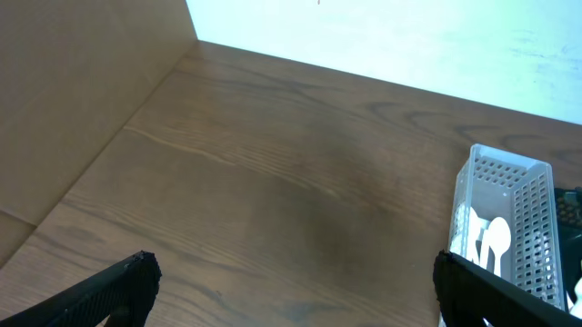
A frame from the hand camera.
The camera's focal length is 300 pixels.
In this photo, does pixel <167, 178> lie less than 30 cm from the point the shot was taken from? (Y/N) N
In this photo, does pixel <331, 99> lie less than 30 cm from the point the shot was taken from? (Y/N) N
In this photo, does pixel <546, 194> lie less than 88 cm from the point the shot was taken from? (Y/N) Y
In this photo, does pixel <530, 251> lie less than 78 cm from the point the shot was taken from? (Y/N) Y
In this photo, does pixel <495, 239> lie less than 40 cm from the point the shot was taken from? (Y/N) N
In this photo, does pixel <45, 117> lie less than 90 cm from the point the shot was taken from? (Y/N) Y
